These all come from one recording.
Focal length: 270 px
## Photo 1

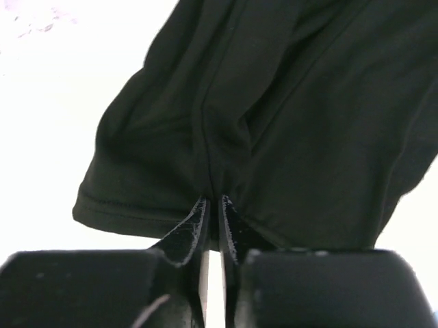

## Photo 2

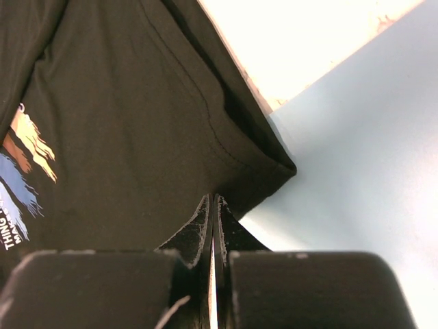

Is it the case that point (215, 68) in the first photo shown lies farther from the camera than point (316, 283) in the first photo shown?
Yep.
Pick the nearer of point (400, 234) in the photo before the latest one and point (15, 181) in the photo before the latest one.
Point (15, 181) in the photo before the latest one.
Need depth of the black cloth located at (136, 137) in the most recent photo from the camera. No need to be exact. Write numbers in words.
Nineteen centimetres.
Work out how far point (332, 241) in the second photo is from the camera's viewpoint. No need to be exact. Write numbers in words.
Thirteen centimetres.
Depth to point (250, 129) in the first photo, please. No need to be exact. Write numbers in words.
Fifteen centimetres.
